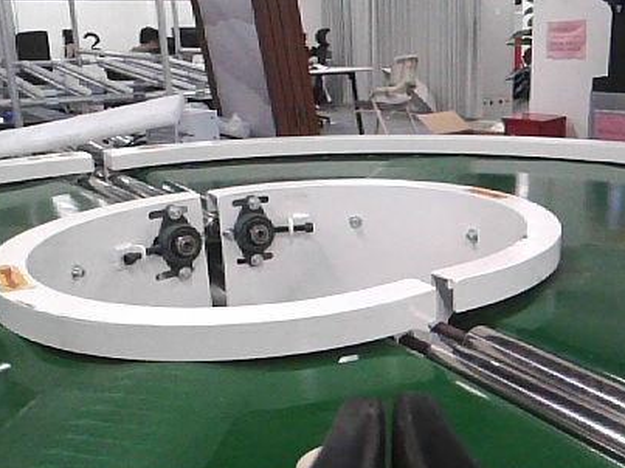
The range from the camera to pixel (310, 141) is 70 in.
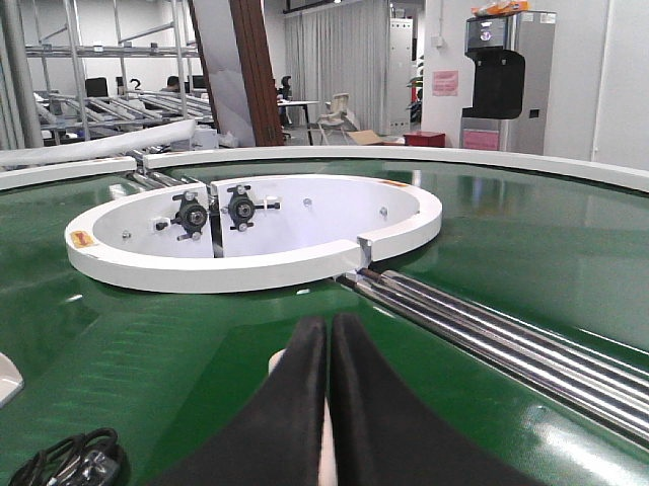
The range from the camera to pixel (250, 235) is 46 in.
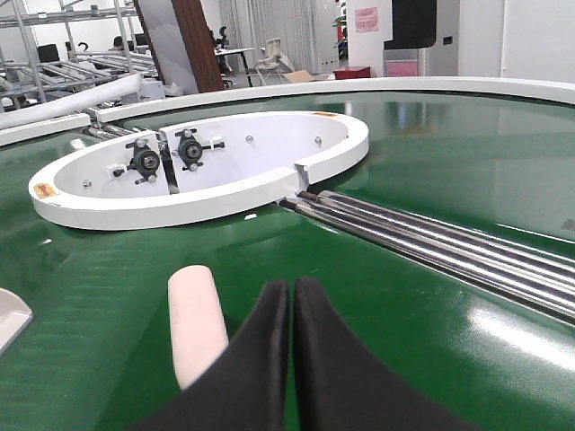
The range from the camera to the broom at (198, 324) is 13 in.
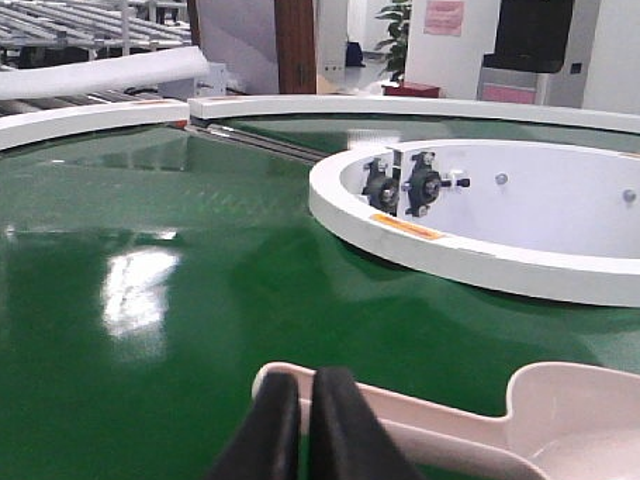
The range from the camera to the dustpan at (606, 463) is 16 in.
